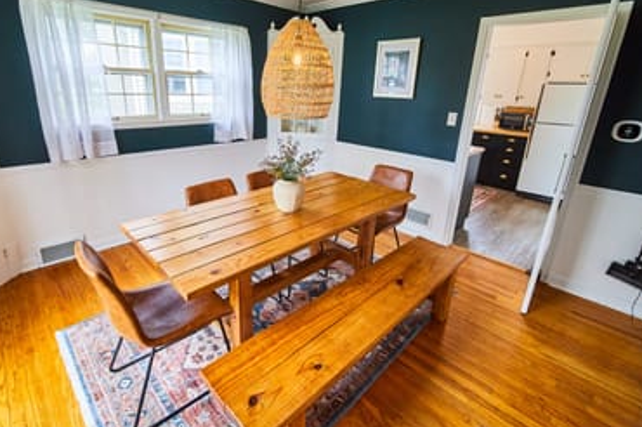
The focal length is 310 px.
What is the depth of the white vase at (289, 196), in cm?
196.8
